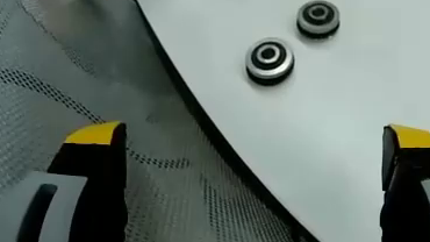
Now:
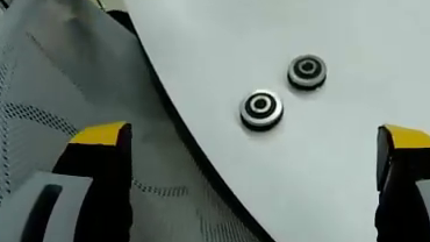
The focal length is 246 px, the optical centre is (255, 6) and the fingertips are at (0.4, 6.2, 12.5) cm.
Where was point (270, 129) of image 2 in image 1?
[279, 82]
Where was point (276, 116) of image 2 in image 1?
[286, 67]
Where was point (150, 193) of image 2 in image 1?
[149, 165]
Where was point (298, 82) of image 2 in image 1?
[308, 29]
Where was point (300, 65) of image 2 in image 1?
[310, 11]
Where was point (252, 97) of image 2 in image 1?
[259, 46]
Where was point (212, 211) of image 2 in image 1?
[218, 182]
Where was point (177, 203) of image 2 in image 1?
[179, 177]
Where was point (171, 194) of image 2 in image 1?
[173, 167]
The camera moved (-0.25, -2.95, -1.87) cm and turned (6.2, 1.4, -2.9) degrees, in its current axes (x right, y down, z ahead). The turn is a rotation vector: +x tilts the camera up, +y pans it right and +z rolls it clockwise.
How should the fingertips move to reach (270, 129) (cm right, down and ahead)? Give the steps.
In image 1: (279, 82)
Lens distortion: too large to triangulate
Depth by eye ≈ 22.0 cm
Right of the camera ≈ 1.5 cm
Down from the camera ≈ 12.1 cm
Offset = (right, down, depth) - fingertips = (1.5, 12.1, 22.0) - (0.4, 6.2, 12.5) = (1.1, 5.9, 9.5) cm
Between the fingers? no
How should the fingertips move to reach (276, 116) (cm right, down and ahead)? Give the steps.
In image 1: (286, 67)
Lens distortion: too large to triangulate
Depth by eye ≈ 21.4 cm
Right of the camera ≈ 2.0 cm
Down from the camera ≈ 10.3 cm
Offset = (right, down, depth) - fingertips = (2.0, 10.3, 21.4) - (0.4, 6.2, 12.5) = (1.6, 4.1, 8.9) cm
Between the fingers? no
